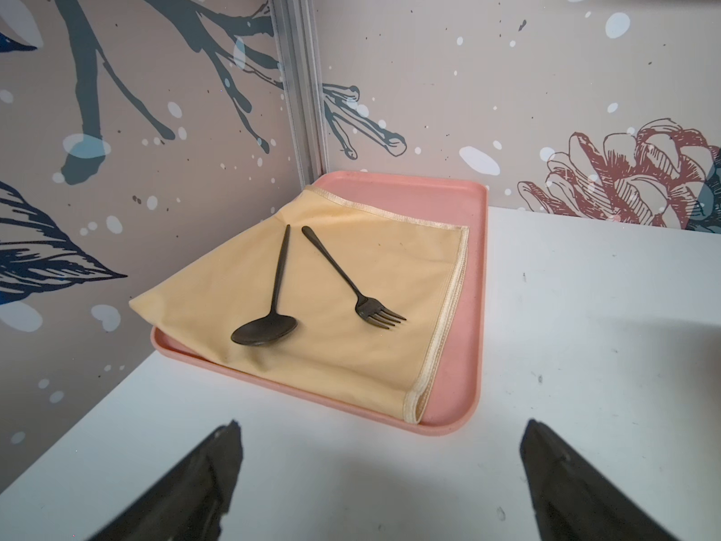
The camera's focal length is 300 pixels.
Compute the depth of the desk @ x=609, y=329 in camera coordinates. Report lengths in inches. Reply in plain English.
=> The desk @ x=609, y=329 lies at roughly 9.5 inches from the camera.
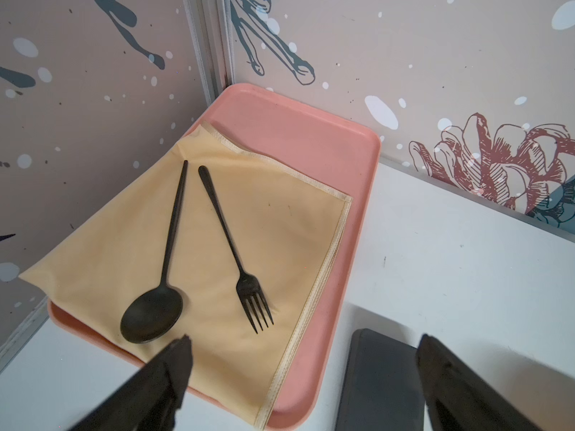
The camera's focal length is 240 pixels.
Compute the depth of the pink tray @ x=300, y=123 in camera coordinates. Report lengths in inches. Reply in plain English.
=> The pink tray @ x=300, y=123 lies at roughly 15.5 inches from the camera.
